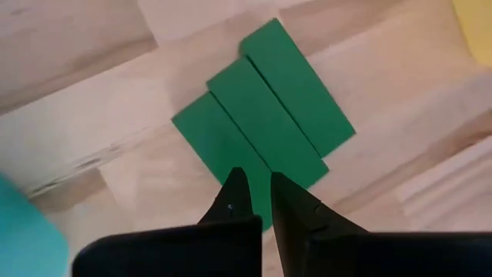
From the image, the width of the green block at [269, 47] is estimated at 24 millimeters.
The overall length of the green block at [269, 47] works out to 76 millimeters.
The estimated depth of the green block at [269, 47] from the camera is 132 millimeters.
